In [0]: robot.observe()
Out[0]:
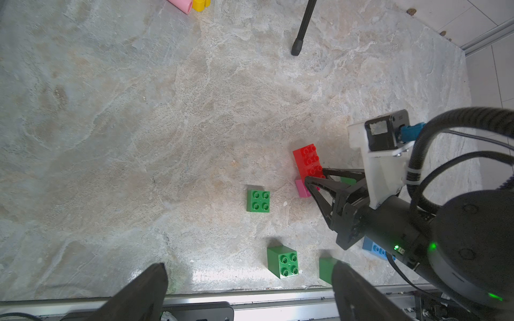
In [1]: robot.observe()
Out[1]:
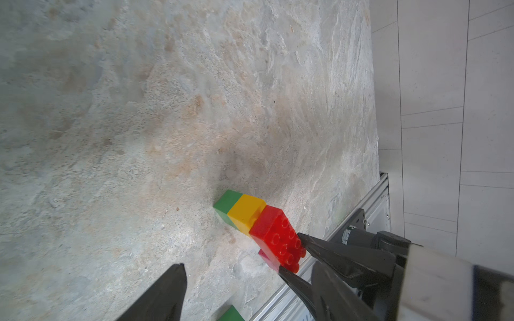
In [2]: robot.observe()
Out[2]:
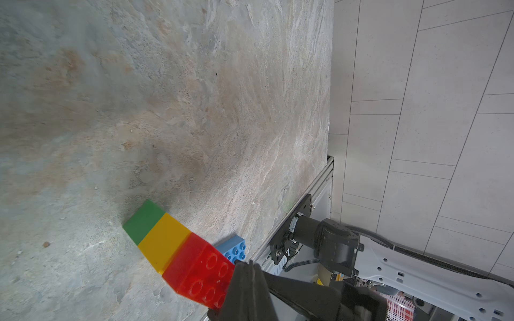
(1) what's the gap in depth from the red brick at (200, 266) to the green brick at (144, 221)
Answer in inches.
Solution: 1.5 inches
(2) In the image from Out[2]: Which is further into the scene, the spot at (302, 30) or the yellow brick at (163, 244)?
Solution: the spot at (302, 30)
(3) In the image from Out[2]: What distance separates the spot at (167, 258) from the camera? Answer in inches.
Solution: 5.0 inches
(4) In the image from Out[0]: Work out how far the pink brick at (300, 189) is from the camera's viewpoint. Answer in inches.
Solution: 12.4 inches
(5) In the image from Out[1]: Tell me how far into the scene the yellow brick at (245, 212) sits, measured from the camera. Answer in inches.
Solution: 7.7 inches
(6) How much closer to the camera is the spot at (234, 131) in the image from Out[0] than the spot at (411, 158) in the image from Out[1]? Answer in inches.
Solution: 11.1 inches
